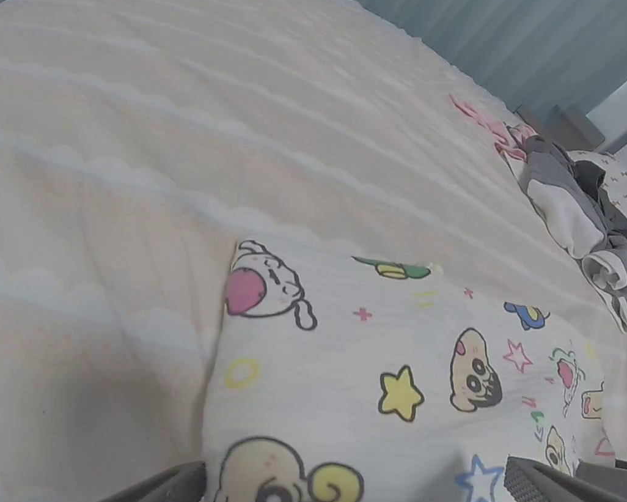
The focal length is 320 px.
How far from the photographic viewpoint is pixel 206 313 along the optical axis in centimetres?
13.4

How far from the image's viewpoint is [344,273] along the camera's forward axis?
0.137 meters

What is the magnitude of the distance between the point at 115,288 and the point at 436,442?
0.142m

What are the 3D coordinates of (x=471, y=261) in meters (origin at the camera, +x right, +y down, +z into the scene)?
(0.138, 0.006, 0.259)

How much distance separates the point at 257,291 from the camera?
0.121 m

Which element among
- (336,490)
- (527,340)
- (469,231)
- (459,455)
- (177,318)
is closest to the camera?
(336,490)

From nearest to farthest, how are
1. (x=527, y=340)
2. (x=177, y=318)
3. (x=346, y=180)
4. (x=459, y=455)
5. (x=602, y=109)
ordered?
(x=459, y=455), (x=177, y=318), (x=527, y=340), (x=346, y=180), (x=602, y=109)

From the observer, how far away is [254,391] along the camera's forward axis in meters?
0.091

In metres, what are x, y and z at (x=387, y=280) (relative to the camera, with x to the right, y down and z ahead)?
(0.033, 0.013, 0.140)

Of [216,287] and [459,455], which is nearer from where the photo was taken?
[459,455]

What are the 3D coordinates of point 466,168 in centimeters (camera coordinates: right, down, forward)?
(20.1, -11.7, 39.6)

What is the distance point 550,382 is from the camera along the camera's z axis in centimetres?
14.9

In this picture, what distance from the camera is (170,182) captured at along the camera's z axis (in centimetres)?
17.1

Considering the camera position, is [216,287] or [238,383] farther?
[216,287]

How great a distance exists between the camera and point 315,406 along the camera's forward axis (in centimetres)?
9.0

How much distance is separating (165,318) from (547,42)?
1.898 meters

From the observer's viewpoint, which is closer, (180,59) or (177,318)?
(177,318)

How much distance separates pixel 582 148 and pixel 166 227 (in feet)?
6.505

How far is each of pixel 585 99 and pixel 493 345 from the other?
2.165m

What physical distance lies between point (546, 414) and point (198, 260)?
19.8 centimetres

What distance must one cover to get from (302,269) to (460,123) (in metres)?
0.532

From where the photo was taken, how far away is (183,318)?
0.128m

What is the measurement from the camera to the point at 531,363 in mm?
156
